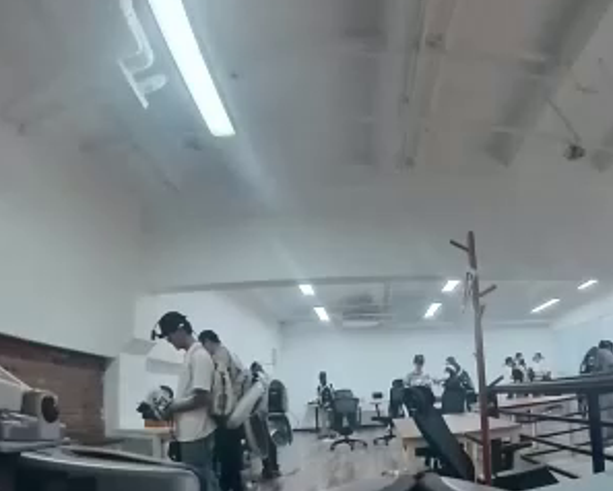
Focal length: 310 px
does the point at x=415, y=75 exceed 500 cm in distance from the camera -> no
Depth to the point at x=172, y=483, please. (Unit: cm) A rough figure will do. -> 14 cm
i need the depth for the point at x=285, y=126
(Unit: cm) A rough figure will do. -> 325 cm
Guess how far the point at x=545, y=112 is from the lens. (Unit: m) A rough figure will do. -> 2.55 m
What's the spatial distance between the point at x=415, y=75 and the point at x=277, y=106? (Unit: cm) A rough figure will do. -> 127 cm
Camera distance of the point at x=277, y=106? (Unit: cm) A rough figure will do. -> 303 cm
